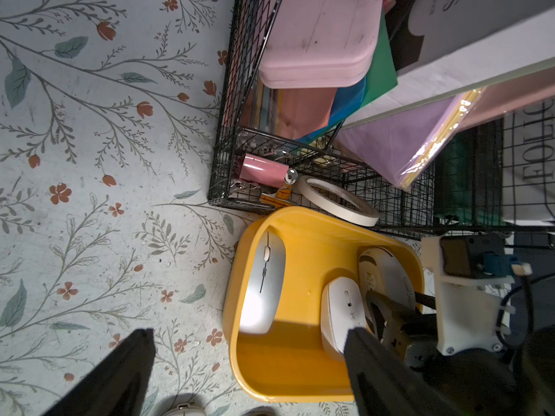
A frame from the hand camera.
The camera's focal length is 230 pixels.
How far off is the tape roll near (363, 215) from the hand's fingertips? 7.0 in.
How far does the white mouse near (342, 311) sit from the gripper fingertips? 9.3 in.
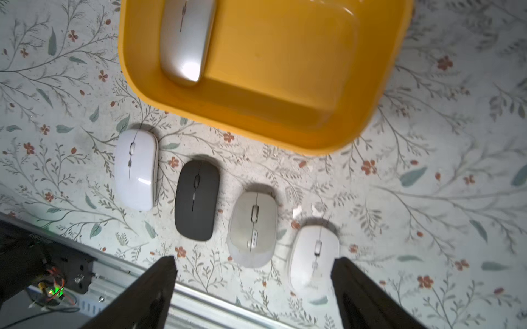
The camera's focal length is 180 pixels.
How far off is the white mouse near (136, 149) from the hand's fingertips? 9.1 in.
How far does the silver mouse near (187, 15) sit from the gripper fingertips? 9.3 in.
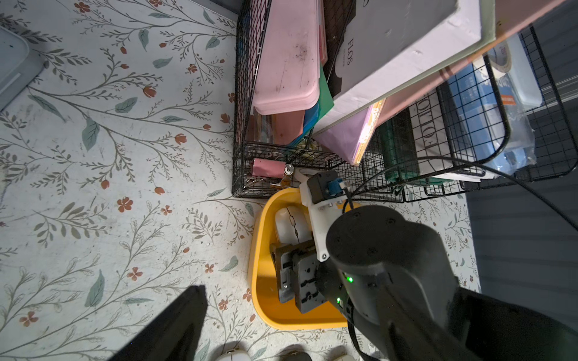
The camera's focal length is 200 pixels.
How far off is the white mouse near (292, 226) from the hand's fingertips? 7.3 in.
